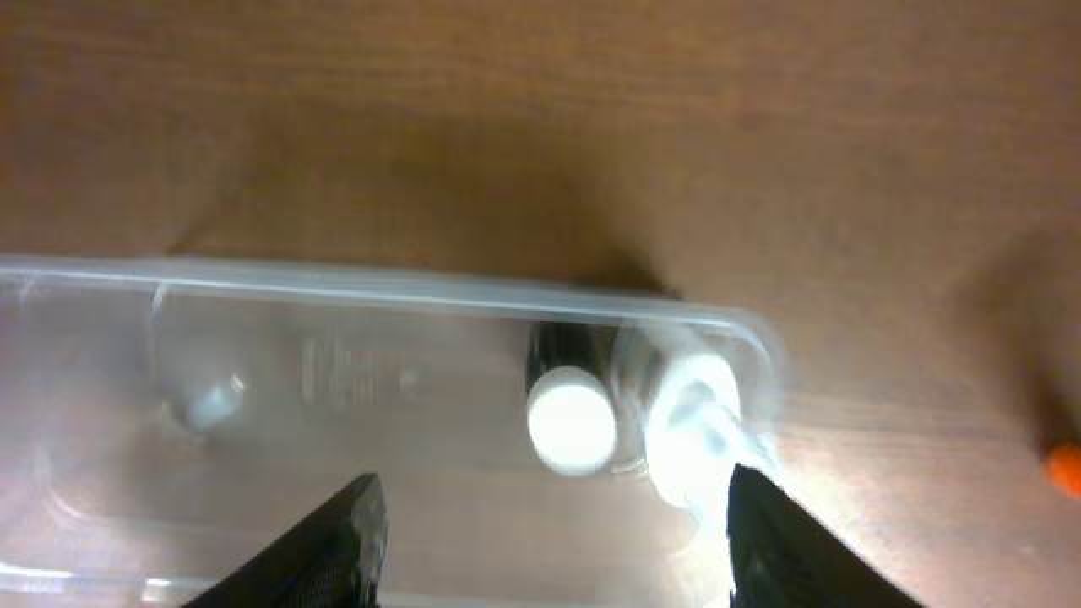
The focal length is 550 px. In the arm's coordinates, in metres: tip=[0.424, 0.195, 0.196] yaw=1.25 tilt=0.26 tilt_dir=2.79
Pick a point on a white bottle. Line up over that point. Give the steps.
White bottle: pixel (693, 423)
Going straight down, the gripper lands at: (534, 302)
Offset right in the image ≈ 0.055 m
Offset up in the image ≈ -0.023 m
Image right, in the arm's axes = (cos(yaw), sin(yaw)) = (cos(1.25), sin(1.25)) = (0.315, 0.949)
Image up, in the arm's axes = (-sin(yaw), cos(yaw)) = (-0.949, 0.315)
Move = offset right × image right + offset up × image up = 0.055 × (0.315, 0.949) + (-0.023) × (-0.949, 0.315) = (0.039, 0.045) m
Goal = tip + move = (0.424, 0.195) + (0.039, 0.045) = (0.463, 0.240) m
Length of the move = √(0.039² + 0.045²) = 0.060 m
Lined up before the move (within 0.02 m)? 0.060 ≥ 0.02, so no
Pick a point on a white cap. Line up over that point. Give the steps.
White cap: pixel (568, 414)
Going straight down, the gripper lands at: (534, 302)
Offset right in the image ≈ 0.012 m
Offset up in the image ≈ -0.019 m
Image right, in the arm's axes = (cos(yaw), sin(yaw)) = (cos(1.25), sin(1.25)) = (0.315, 0.949)
Image up, in the arm's axes = (-sin(yaw), cos(yaw)) = (-0.949, 0.315)
Move = offset right × image right + offset up × image up = 0.012 × (0.315, 0.949) + (-0.019) × (-0.949, 0.315) = (0.022, 0.005) m
Goal = tip + move = (0.424, 0.195) + (0.022, 0.005) = (0.446, 0.200) m
Length of the move = √(0.022² + 0.005²) = 0.023 m
Lined up before the move (within 0.02 m)? 0.023 ≥ 0.02, so no
